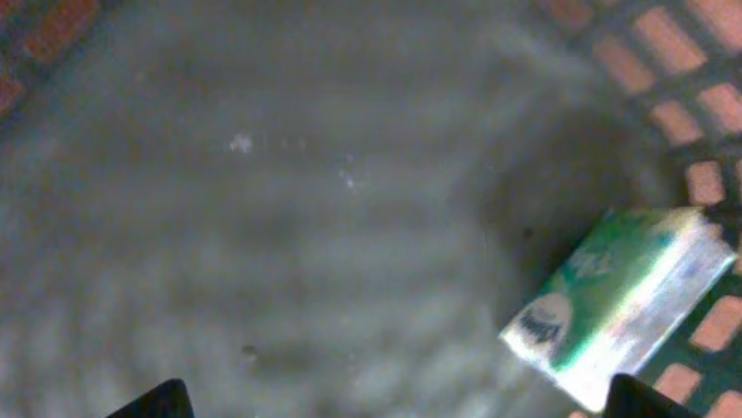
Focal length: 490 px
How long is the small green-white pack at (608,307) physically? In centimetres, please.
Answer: 7.4 cm
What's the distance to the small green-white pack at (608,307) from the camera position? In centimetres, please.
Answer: 16.2 cm
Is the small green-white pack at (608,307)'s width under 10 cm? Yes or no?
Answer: yes
